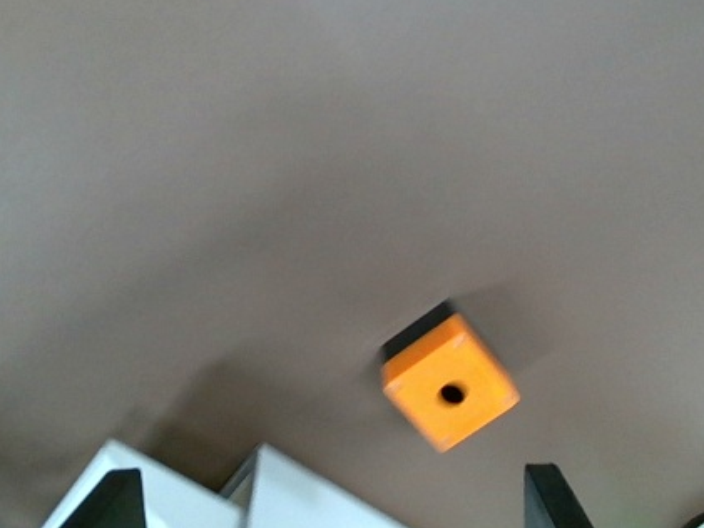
How far is the brown table located at (173,141) from where the picture was taken? [centimetres] Format: JSON
=> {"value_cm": 48.0}
Give the depth of the orange box located at (448,391) relative to the camera. [centimetres] Format: JSON
=> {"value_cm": 50.2}
Range to point (101,396)? [centimetres] Format: JSON
=> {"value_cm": 55.7}
Give the depth of point (480,313) relative to the camera. [centimetres] Format: JSON
=> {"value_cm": 53.6}
How far is point (159,316) from me, looking through this camera? [centimetres] Format: JSON
=> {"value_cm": 53.1}
How far is the brown table located at (173,141) away from point (159,316)? [centimetres] Format: JSON
=> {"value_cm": 14.5}
What's the depth of point (10,299) in this frame? [centimetres] Format: JSON
=> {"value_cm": 52.3}
Distance of point (34,343) relative to the orange box located at (448,391)? [centimetres] Format: JSON
=> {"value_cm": 33.8}
